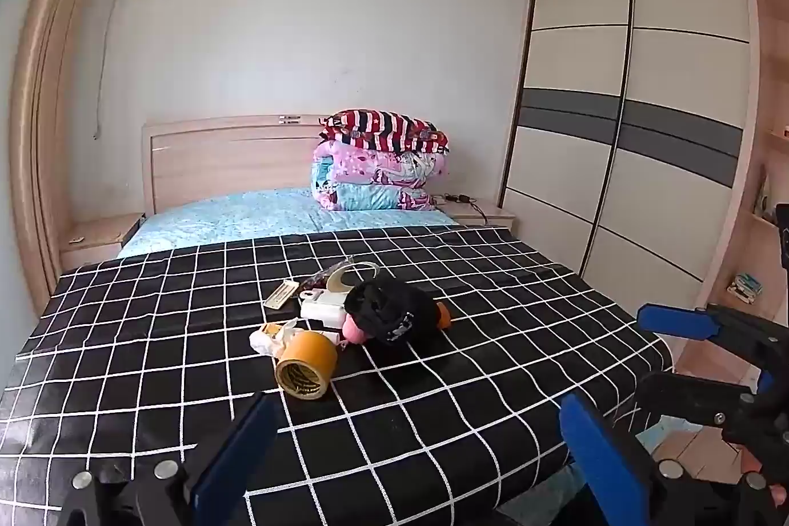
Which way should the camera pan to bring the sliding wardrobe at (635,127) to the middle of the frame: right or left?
Right
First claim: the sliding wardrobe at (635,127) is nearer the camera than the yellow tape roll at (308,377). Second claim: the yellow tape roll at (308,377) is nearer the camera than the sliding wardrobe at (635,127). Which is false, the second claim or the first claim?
The first claim
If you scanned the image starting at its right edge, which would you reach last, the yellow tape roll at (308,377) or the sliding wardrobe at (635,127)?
The yellow tape roll
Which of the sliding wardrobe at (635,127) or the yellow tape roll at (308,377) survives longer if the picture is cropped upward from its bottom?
The sliding wardrobe
